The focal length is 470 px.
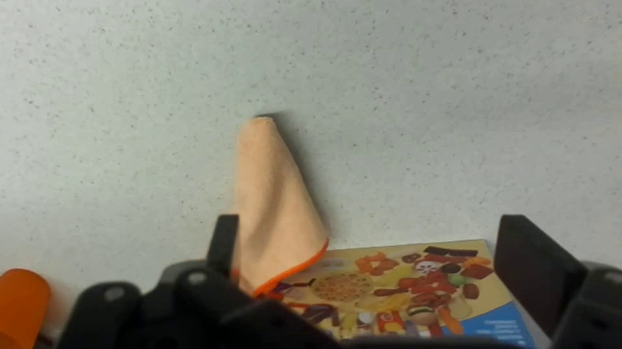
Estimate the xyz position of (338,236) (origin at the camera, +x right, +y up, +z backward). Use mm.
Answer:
(25, -59, -456)

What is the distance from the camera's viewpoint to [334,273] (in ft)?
1.40

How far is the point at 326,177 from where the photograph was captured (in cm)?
41.6

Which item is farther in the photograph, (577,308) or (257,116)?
(257,116)

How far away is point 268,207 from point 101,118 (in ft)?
0.51

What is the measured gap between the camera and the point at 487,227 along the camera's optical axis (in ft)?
1.48

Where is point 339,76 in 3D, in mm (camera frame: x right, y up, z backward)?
(21, 75, -363)

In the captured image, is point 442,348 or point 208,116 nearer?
point 442,348

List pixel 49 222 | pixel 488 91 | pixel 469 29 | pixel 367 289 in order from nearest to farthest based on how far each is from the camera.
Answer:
1. pixel 469 29
2. pixel 488 91
3. pixel 367 289
4. pixel 49 222

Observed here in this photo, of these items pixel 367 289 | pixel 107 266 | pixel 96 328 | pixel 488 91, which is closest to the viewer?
pixel 96 328

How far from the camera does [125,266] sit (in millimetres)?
479

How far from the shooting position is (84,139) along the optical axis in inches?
15.35

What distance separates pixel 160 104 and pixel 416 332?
265mm

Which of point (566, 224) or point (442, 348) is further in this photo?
point (566, 224)

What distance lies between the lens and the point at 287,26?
0.34 m

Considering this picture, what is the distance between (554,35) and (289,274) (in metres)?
0.27

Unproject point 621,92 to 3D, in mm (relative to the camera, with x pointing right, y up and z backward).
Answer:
(230, 61, -375)

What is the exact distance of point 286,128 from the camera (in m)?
0.39

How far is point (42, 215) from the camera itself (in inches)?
17.23

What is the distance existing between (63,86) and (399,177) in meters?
0.29

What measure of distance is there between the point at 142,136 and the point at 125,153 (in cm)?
2.5

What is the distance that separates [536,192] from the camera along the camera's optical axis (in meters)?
0.43

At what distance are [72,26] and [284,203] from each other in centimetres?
20.9
